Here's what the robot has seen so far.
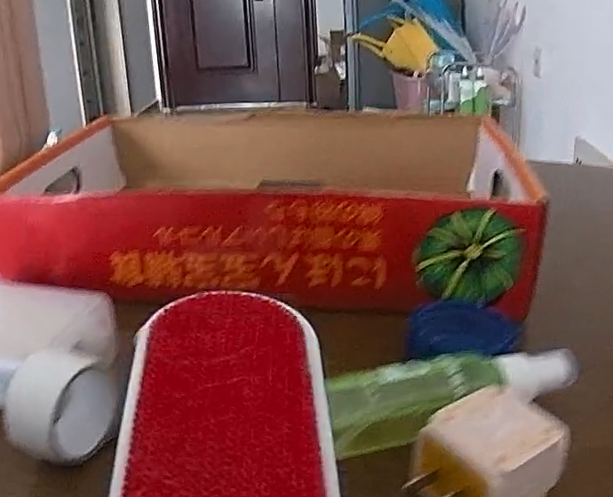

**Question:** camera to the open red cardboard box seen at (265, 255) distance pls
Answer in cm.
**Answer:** I'd estimate 35.6 cm.

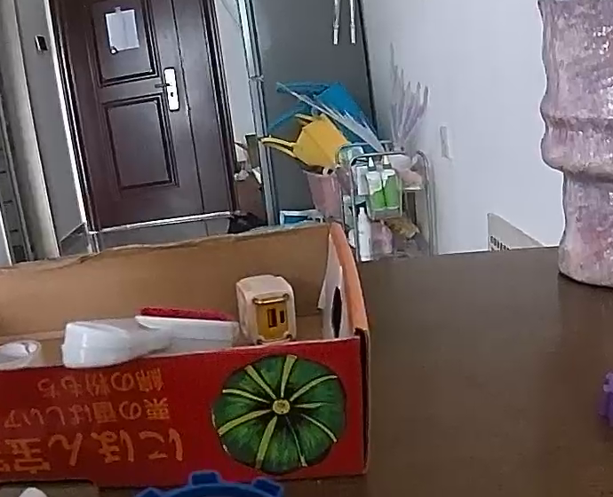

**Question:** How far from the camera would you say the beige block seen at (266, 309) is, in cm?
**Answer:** 44.2 cm from the camera.

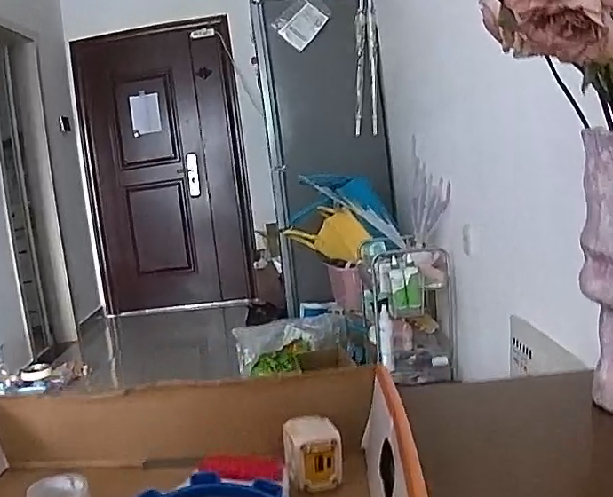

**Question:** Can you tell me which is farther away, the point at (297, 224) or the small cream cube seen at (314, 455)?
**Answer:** The point at (297, 224), it's more distant.

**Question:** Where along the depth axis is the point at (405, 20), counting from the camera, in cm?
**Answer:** 235.6 cm, roughly.

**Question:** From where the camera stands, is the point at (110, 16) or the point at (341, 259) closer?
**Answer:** That's the point at (341, 259).

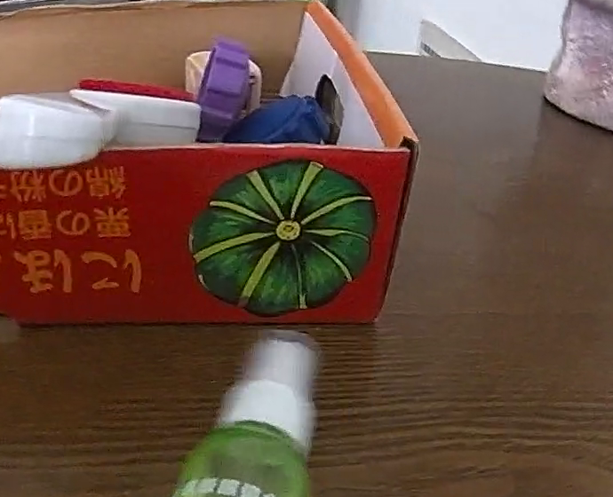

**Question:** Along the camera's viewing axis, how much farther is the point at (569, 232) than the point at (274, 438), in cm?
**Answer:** by 17.7 cm

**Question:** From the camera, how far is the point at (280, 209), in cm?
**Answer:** I'd estimate 20.4 cm.

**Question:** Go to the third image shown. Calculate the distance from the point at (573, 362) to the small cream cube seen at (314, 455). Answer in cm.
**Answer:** Around 89.8 cm, point to point.

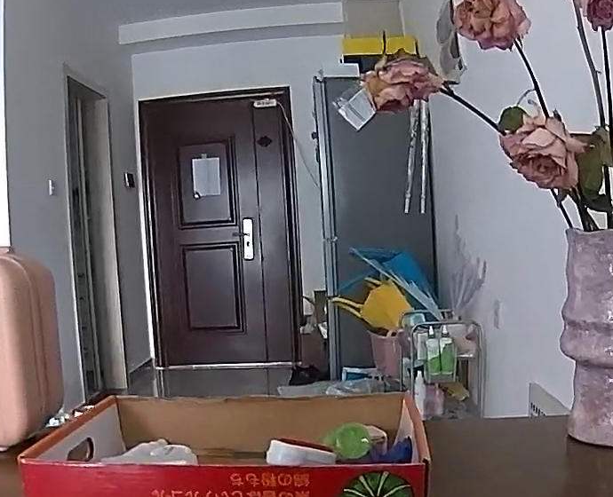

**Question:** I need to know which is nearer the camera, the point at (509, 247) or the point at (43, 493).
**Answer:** It looks like the point at (43, 493) is nearer.

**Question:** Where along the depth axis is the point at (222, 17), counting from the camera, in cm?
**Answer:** Its depth is about 469.1 cm.

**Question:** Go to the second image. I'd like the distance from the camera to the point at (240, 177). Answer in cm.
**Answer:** It's 458.1 cm away.

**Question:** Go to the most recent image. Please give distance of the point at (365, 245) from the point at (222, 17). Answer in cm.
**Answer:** 237.4 cm or so.

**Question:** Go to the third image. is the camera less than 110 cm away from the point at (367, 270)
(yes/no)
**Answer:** No

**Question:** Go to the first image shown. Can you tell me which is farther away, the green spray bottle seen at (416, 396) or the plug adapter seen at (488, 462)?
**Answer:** The green spray bottle is further away.

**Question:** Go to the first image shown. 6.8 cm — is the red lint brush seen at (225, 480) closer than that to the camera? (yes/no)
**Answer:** No

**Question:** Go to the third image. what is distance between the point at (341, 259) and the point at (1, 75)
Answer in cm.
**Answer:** About 236.5 cm, straight-line.

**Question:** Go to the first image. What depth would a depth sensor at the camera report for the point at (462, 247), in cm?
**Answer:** It's about 34.1 cm away.

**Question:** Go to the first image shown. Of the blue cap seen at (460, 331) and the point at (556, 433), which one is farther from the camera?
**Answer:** It's the blue cap seen at (460, 331).

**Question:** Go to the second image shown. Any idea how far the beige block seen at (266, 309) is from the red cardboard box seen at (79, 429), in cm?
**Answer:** Roughly 18.2 cm in a straight line.

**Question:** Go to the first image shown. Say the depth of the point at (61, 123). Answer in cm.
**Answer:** Roughly 326.7 cm.

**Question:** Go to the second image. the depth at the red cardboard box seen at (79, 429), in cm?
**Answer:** Maybe 28.2 cm.

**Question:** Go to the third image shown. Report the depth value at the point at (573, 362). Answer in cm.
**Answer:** That's 117.0 cm.

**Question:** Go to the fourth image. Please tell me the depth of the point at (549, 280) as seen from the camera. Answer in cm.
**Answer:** The point at (549, 280) sits about 28.0 cm away.

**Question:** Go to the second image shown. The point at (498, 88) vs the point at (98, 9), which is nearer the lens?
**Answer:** The point at (498, 88) is the nearer one.

